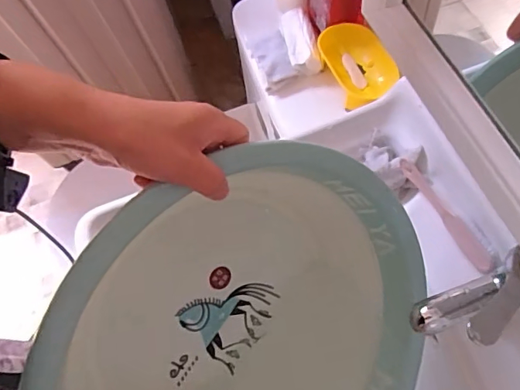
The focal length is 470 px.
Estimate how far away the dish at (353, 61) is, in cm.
71.9
